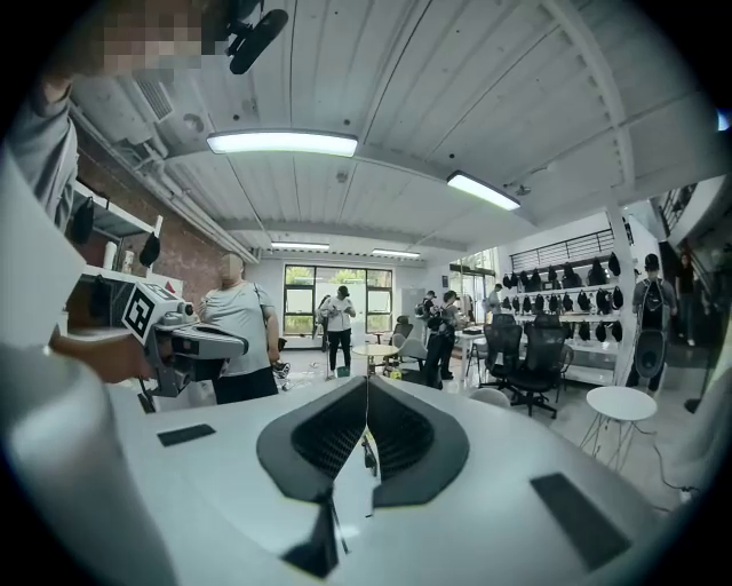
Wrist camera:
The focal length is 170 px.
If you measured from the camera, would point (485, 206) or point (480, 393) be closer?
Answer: Point (480, 393)
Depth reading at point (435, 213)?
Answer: Approximately 2.76 m
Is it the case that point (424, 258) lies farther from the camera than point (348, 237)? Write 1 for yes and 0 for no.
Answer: 1
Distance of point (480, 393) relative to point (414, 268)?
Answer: Approximately 5.07 m
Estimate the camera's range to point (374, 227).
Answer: Approximately 3.39 m
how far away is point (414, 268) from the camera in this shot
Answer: Approximately 5.60 m
